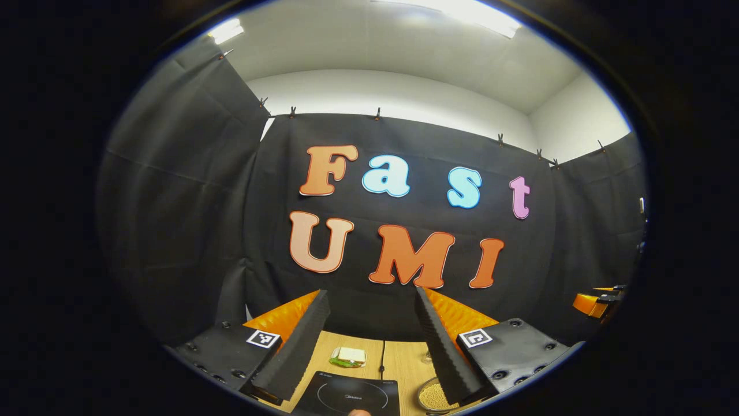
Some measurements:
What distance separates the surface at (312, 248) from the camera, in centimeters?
86.1
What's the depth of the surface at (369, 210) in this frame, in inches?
32.9
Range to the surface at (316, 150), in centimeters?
91.1
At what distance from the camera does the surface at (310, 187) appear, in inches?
35.4
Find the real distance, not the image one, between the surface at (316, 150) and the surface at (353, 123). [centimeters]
27.8
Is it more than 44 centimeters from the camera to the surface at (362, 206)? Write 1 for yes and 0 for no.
1
